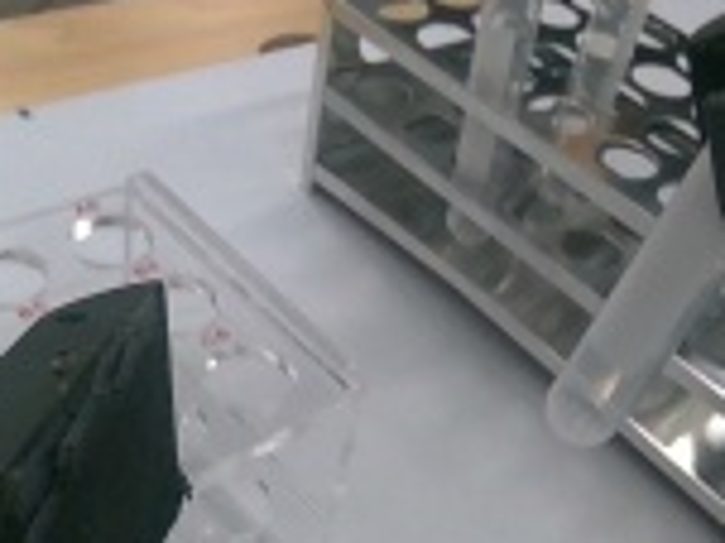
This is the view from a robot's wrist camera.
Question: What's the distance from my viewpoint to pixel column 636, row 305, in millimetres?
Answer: 175 millimetres

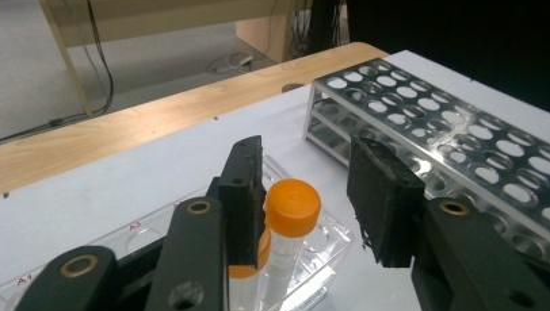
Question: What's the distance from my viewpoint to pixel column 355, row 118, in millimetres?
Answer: 269 millimetres

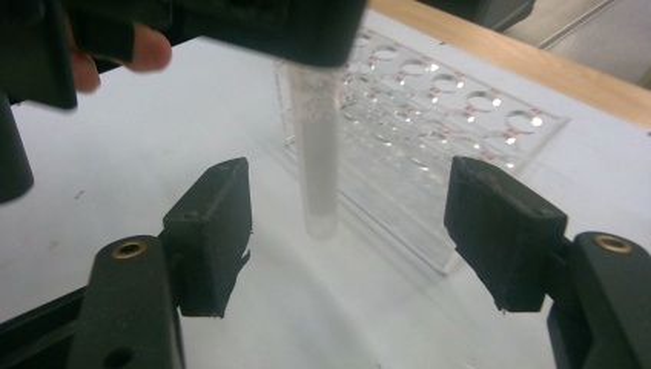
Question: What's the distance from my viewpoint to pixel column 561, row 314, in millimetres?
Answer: 71 millimetres

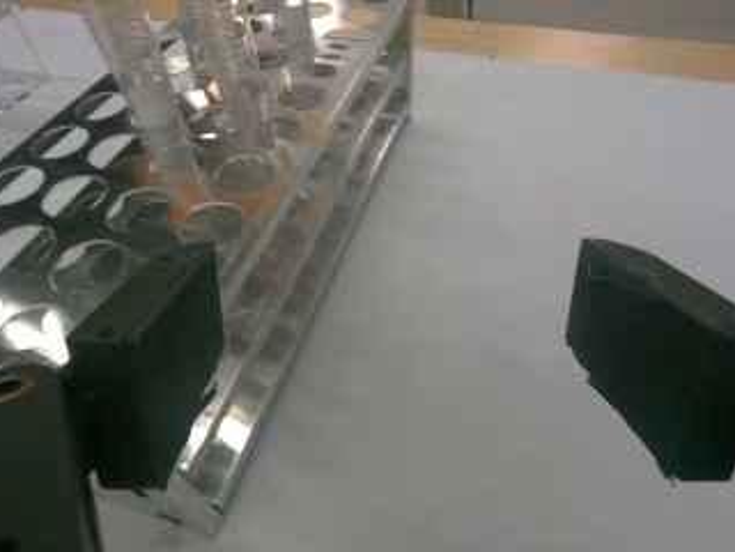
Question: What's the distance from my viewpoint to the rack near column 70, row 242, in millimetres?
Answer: 137 millimetres

